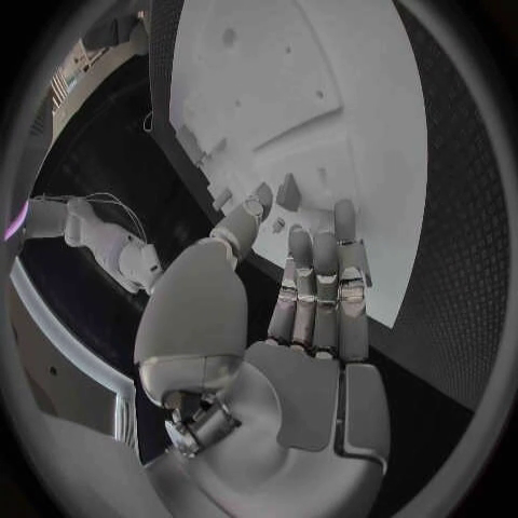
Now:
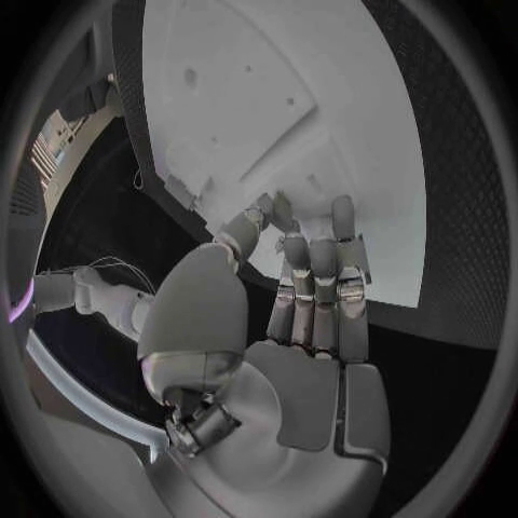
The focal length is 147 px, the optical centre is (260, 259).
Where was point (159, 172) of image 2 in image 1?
[172, 120]
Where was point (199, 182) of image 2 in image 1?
[212, 141]
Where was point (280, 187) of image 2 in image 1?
[291, 170]
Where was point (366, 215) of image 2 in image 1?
[365, 223]
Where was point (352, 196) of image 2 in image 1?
[354, 203]
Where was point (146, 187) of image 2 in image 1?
[155, 131]
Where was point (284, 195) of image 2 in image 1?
[293, 179]
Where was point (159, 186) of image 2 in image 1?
[169, 134]
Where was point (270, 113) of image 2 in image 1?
[297, 98]
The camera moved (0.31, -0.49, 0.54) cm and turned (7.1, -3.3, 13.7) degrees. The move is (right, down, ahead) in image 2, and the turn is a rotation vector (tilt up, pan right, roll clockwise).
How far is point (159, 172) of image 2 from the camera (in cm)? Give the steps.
Match in image 1: (172, 120)
Lens distortion: too large to triangulate
Estimated depth: about 26.3 cm
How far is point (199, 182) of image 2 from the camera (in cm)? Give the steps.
Match in image 1: (212, 141)
Lens distortion: too large to triangulate
Estimated depth: about 19.2 cm
